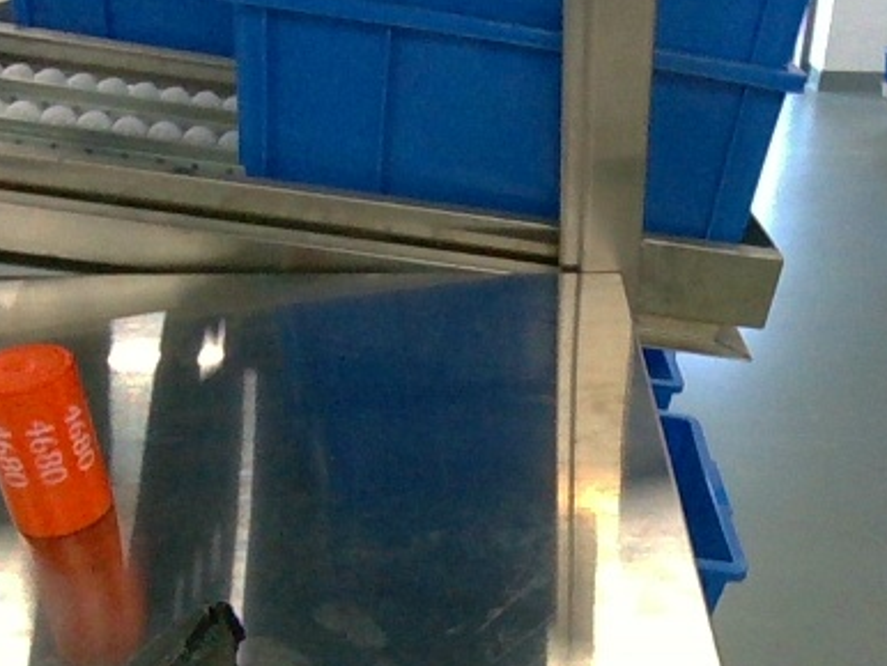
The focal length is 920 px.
1. left or right to line up w/ the capacitor?
left
2. What is the remaining forward travel for the fingers to reach the capacitor?
280mm
